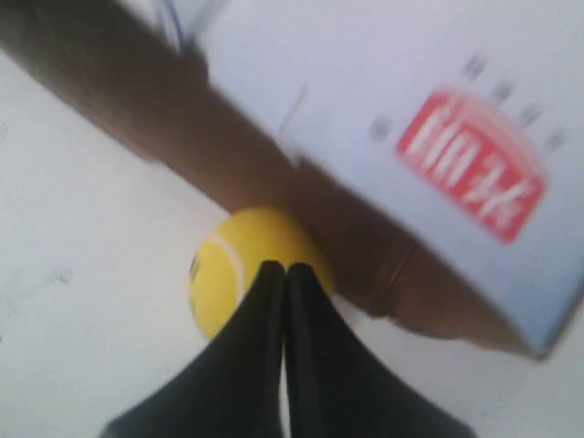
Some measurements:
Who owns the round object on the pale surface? I can't tell from the photo who owns it.
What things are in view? A yellow ball, a white and brown box-like object, and a dark gripper
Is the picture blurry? Yes, the picture is blurry.
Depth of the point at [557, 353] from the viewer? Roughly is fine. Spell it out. Twenty-three centimetres
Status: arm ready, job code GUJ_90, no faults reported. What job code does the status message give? GUJ_90
